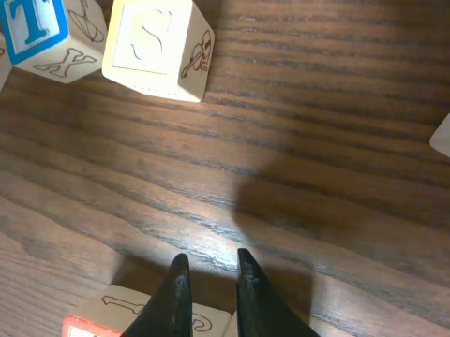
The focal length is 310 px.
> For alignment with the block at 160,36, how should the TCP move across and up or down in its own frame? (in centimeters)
left 1.4 cm, up 6.9 cm
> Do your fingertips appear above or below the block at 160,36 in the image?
below
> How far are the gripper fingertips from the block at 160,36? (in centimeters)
8.0 cm
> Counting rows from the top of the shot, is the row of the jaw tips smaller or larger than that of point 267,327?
smaller
